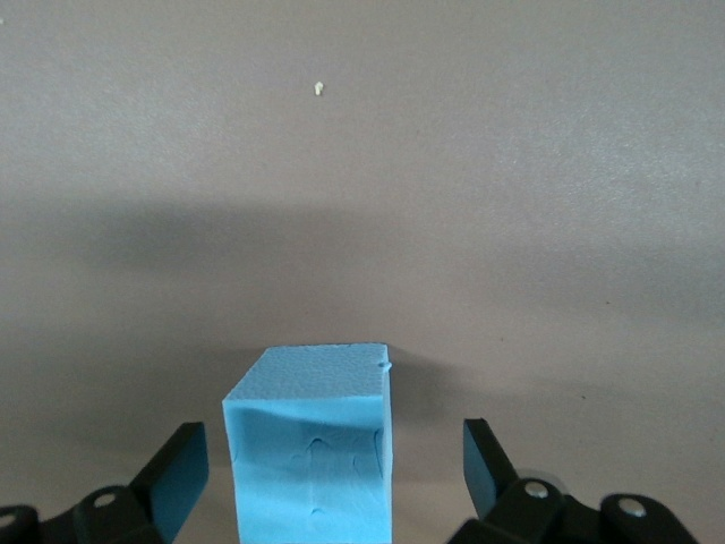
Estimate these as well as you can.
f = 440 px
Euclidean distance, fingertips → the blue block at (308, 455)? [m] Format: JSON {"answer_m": 0.02}
